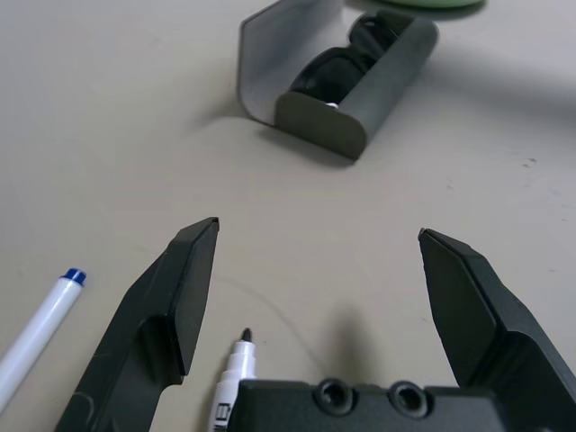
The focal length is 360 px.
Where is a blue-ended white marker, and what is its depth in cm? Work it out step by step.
Location: (45, 328)
Edge pixels: (22, 329), (46, 344)
Span in the image = √((46 − 22)² + (344 − 329)²) = 28 px
Actual span ≈ 1.1 cm
Depth = focal length × actual span / span in the image = 360 × 1.1 / 28 = 14.1 cm
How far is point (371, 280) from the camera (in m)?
0.157
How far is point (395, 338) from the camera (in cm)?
14.1
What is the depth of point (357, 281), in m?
0.156
